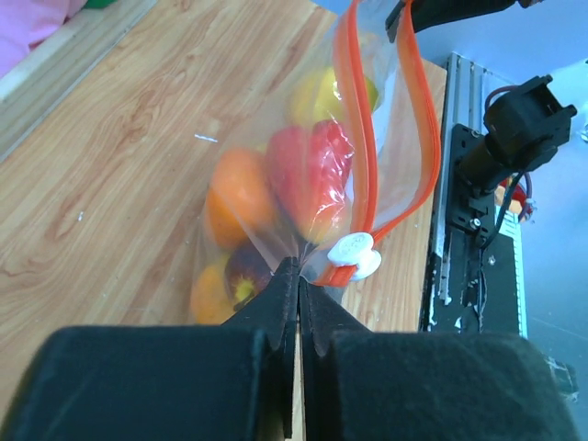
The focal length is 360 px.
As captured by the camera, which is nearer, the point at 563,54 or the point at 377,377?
the point at 377,377

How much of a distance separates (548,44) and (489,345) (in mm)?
814

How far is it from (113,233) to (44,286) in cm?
6.8

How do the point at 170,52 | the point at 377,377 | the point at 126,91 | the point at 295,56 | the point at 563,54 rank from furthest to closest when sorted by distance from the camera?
the point at 563,54 → the point at 295,56 → the point at 170,52 → the point at 126,91 → the point at 377,377

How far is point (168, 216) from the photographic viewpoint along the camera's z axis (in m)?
0.355

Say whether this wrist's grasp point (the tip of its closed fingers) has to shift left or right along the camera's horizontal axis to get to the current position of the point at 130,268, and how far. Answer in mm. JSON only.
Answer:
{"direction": "left", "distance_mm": 152}

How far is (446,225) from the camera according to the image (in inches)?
18.31

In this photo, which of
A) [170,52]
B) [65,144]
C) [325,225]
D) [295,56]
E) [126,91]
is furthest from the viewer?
[295,56]

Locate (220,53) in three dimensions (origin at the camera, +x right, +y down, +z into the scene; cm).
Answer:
(-10.9, -23.2, 48.7)

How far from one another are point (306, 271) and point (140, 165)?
30.2 centimetres

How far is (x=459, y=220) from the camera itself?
471 millimetres

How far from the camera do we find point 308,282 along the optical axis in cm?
11.6

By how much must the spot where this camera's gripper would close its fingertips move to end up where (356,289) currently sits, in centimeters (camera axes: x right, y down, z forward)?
(6.0, 5.2, 23.2)

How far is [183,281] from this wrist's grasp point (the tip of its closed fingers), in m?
0.212

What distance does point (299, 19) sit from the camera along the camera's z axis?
22.94 inches

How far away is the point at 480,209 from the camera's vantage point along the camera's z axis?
48.1 centimetres

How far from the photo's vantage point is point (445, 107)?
59.9 cm

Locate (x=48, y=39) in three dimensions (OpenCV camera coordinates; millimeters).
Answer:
(-245, -179, 345)

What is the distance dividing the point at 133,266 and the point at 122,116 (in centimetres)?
17.9

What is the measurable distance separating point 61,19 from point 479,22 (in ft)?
2.144

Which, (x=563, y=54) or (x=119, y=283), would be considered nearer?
(x=119, y=283)

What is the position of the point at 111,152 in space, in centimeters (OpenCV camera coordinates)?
(-19.4, -7.3, 36.8)

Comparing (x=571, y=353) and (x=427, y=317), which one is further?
(x=571, y=353)

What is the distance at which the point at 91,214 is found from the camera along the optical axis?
0.332 m

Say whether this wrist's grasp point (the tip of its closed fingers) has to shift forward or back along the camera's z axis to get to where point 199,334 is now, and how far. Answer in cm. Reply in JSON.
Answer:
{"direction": "back", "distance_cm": 11.5}

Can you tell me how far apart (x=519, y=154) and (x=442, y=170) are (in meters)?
0.108

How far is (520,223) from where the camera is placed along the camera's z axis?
1.675ft
